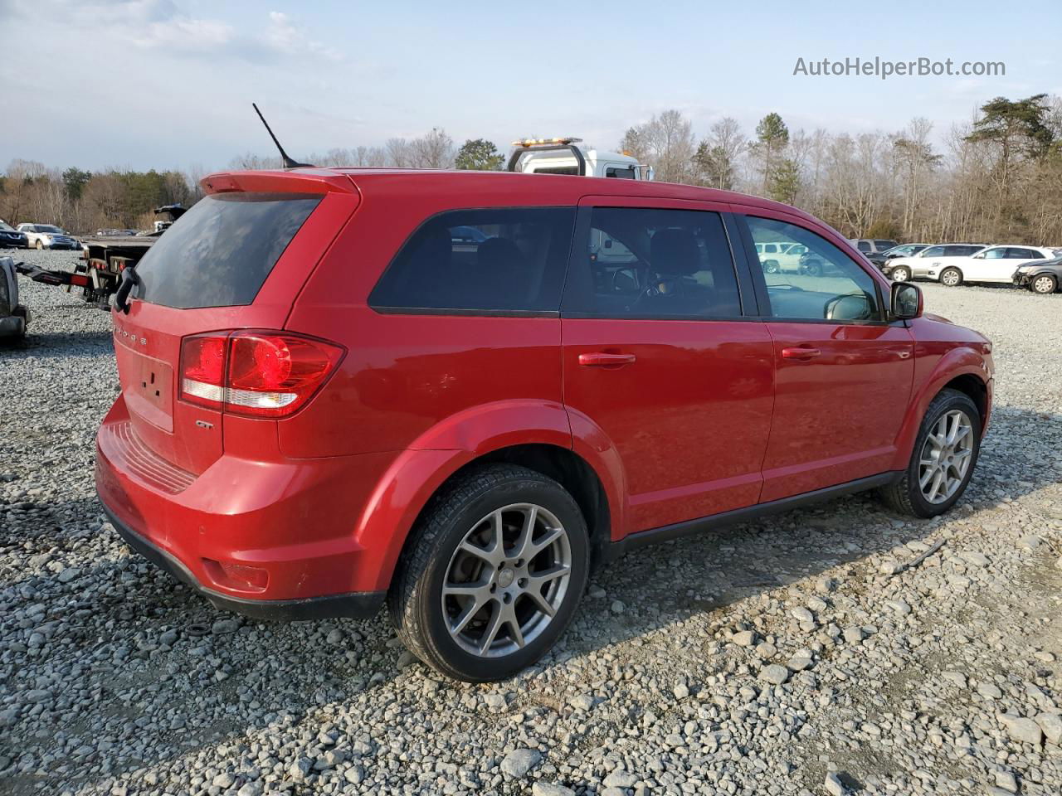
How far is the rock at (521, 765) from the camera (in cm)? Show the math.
Endpoints: (500, 762), (539, 762)
Real span ≈ 12.5 cm
Span in pixels = 539 − 500 = 39 px
Focal length ≈ 790 px
Depth = focal length × real span ÷ span in pixels = 790 × 12.5 ÷ 39 = 253.2 cm
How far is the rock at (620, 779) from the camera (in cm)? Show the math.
Endpoints: (604, 778), (638, 779)
Real span ≈ 10.5 cm
Span in pixels = √((638 − 604)² + (779 − 778)²) = 34 px
Depth = focal length × real span ÷ span in pixels = 790 × 10.5 ÷ 34 = 244.0 cm
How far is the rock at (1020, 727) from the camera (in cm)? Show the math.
Endpoints: (999, 720), (1041, 728)
Real span ≈ 14.7 cm
Span in pixels = √((1041 − 999)² + (728 − 720)²) = 43 px
Depth = focal length × real span ÷ span in pixels = 790 × 14.7 ÷ 43 = 270.1 cm
